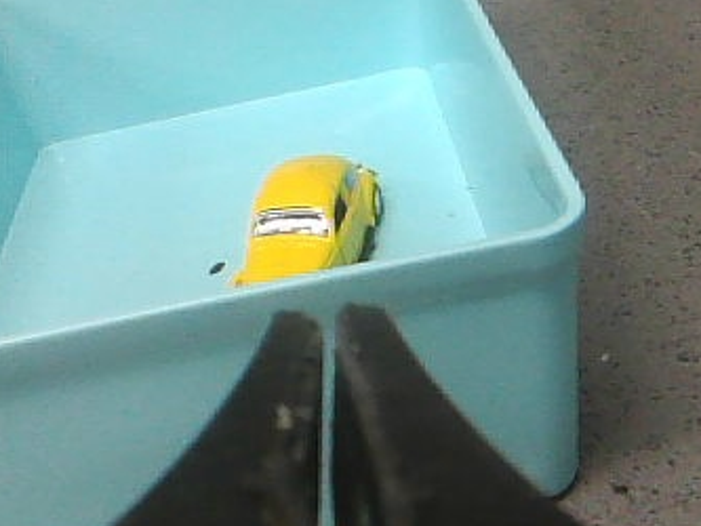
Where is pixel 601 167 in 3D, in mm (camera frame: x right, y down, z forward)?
(113, -43, 470)

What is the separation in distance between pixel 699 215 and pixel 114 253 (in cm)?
25.2

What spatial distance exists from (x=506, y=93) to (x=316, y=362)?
0.244 meters

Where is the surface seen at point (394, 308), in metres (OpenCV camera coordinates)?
(0.011, 0.011, 0.269)

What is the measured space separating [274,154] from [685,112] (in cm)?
19.9

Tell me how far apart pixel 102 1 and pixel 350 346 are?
46.6 centimetres

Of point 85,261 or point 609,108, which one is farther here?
point 609,108

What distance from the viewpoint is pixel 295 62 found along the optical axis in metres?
0.556

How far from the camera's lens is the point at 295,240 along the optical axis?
38.8cm

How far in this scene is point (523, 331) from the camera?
27.9 cm

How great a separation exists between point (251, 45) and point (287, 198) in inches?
6.76

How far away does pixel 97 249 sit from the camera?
1.554 ft

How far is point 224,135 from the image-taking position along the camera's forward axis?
1.781 ft

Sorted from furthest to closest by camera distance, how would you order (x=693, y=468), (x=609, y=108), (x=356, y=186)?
(x=609, y=108), (x=356, y=186), (x=693, y=468)

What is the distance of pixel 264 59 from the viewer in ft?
1.815

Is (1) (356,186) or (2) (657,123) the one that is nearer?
(1) (356,186)

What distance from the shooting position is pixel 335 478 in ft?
0.350

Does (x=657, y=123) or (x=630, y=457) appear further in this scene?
(x=657, y=123)

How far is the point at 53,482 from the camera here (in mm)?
298

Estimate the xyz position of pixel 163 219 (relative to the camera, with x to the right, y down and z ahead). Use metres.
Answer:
(-0.088, -0.020, 0.484)

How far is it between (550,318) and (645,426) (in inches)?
3.48

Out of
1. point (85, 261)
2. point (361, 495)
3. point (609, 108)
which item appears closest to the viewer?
point (361, 495)

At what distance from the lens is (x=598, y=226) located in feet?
1.423
